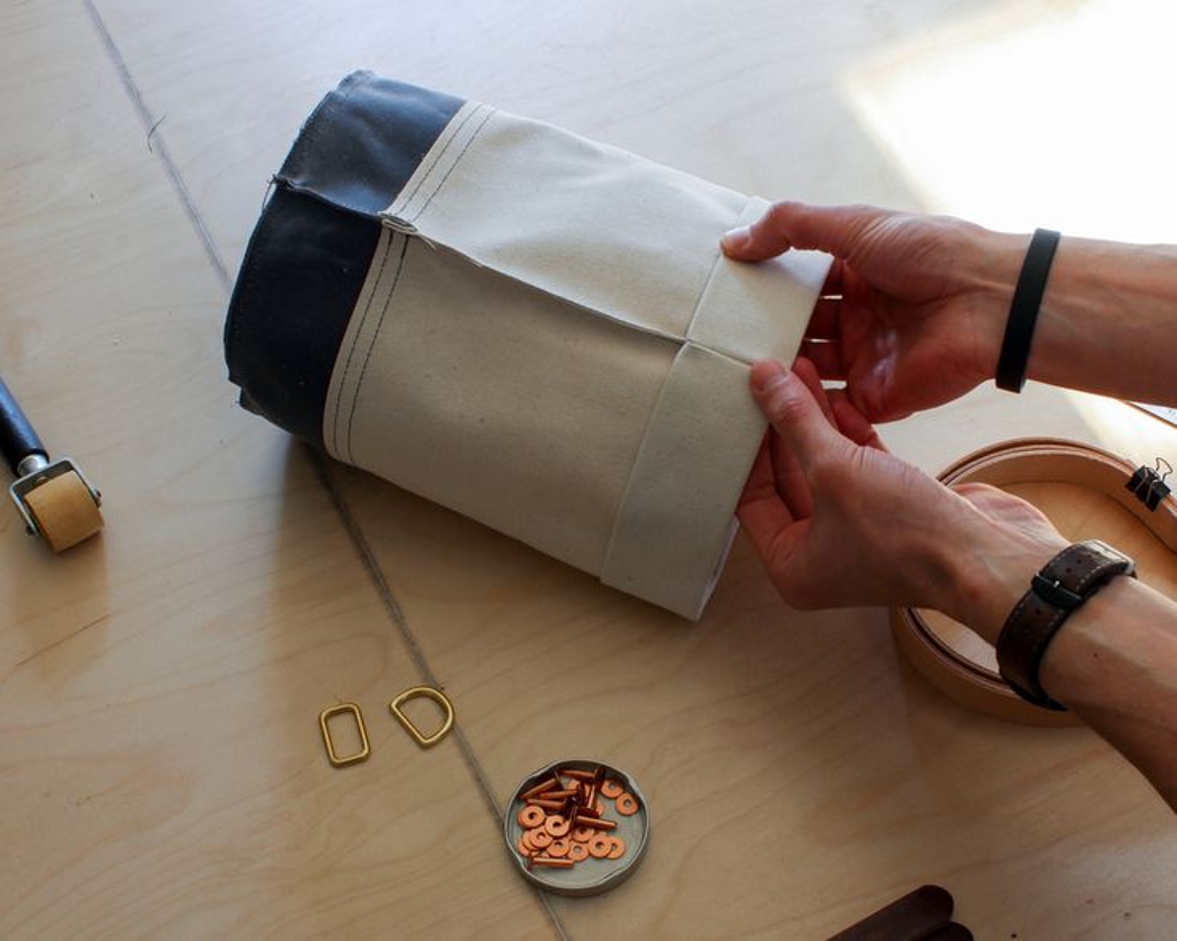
> Please tell me the depth of the canvas bag near x=519, y=327 as seen from the camera. No need to be exact.
83 cm
> Where along the depth axis is the black wristband bracelet near x=1025, y=311, counting from the camera? No need to be exact.
85 cm
> is the metal tin lid near x=583, y=861 closer than 140 cm to the camera
Yes
> Let me know the depth of the surface at x=825, y=748. No need to be exact.
86 cm
